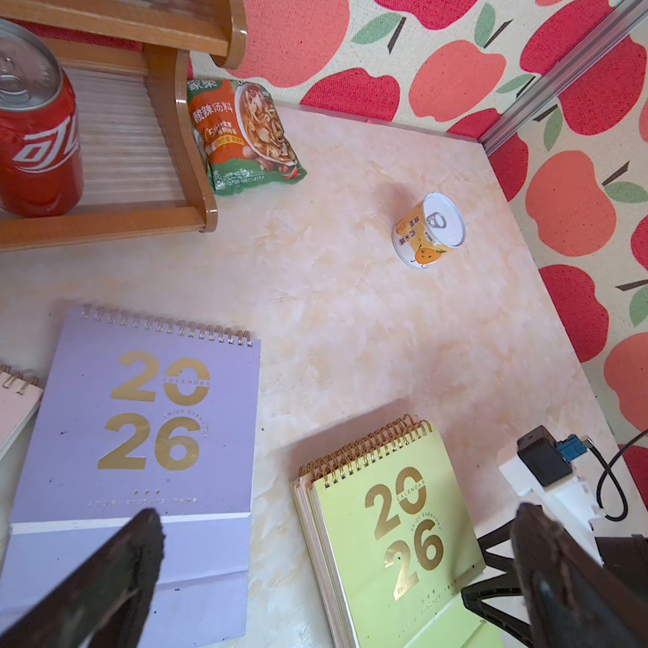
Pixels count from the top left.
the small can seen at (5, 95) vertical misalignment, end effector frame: Up by 9.9 cm
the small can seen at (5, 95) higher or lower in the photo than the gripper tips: Higher
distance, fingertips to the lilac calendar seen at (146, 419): 22.4 cm
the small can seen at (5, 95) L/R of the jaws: Left
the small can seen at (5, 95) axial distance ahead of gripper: 16.2 cm
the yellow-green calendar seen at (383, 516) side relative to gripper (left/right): Right
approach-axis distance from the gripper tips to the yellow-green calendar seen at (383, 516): 13.5 cm
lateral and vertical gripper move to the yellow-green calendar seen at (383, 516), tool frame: Right by 4.3 cm and down by 18.5 cm
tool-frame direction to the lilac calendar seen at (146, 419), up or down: Down
